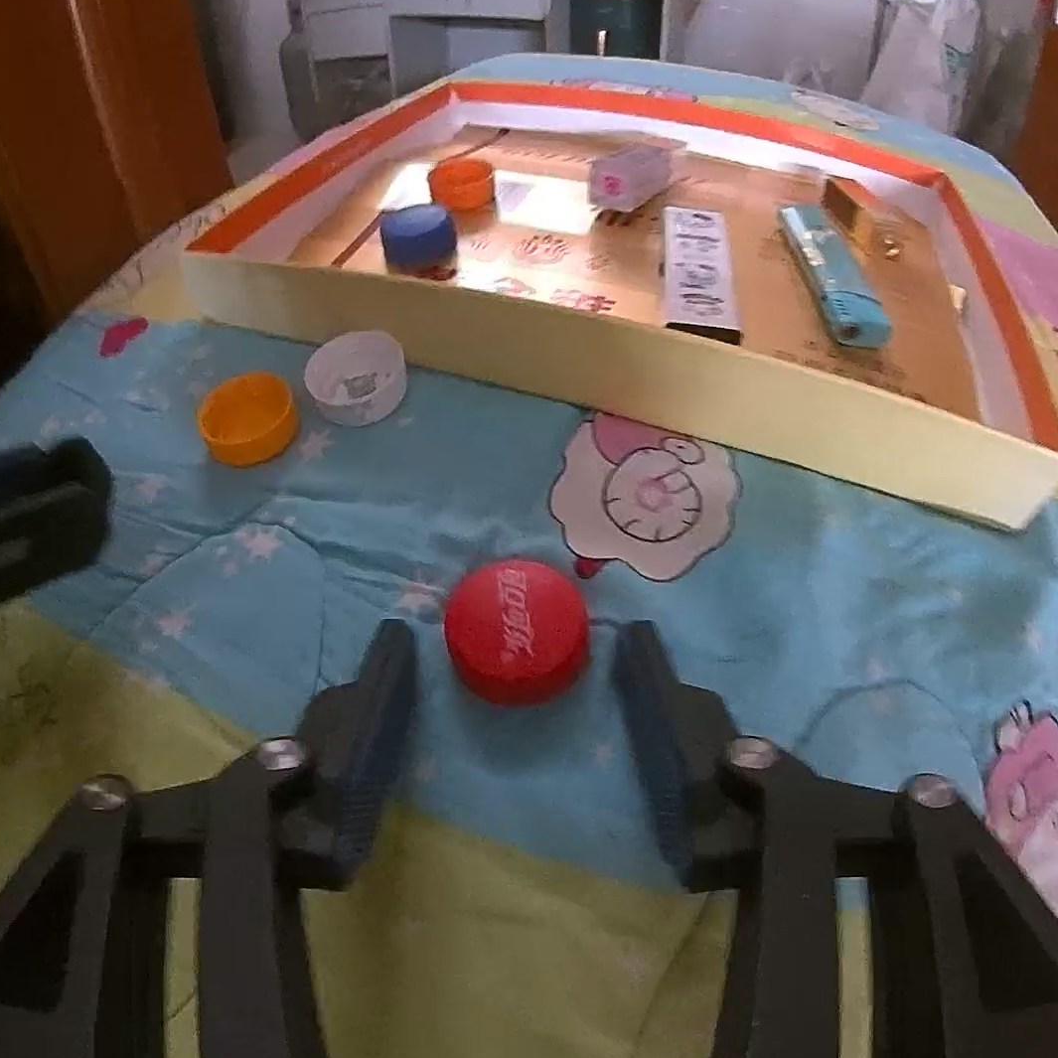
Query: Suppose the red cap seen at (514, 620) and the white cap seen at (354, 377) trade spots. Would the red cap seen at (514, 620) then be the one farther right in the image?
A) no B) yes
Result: A)
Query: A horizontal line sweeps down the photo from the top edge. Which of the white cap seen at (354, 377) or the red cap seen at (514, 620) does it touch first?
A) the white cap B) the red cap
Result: A)
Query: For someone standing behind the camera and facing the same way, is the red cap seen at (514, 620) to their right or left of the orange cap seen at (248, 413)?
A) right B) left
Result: A)
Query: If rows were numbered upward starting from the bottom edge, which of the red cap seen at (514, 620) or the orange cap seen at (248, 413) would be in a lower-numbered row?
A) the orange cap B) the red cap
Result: B)
